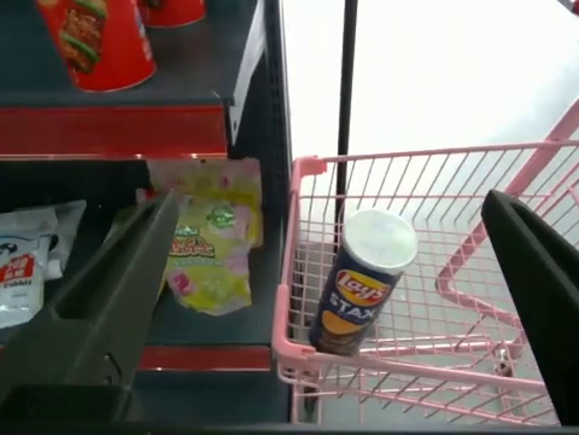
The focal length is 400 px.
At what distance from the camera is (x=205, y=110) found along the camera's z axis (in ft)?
0.98

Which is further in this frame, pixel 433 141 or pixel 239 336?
pixel 433 141

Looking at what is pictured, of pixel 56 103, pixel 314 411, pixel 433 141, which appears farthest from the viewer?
pixel 433 141

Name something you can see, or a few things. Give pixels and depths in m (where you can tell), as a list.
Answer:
- can (360, 296): 0.369 m
- cart (444, 157)

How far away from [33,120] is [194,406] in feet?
2.67

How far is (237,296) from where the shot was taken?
2.060ft

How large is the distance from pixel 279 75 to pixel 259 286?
339 mm

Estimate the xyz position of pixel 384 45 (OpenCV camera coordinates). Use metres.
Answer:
(0.557, -1.017, 2.332)

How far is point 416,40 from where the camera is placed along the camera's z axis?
2363 mm

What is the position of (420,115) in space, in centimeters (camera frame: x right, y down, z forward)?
(63.9, -49.9, 193.1)

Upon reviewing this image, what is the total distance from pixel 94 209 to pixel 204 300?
351 millimetres

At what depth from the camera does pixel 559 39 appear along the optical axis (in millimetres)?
2390

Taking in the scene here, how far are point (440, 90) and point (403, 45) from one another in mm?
459

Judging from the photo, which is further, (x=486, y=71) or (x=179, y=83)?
(x=486, y=71)

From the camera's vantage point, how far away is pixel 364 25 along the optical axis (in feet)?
8.07

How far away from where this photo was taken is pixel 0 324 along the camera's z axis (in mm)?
641

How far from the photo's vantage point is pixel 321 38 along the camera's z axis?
90.20 inches

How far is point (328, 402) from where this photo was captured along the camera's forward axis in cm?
99.9
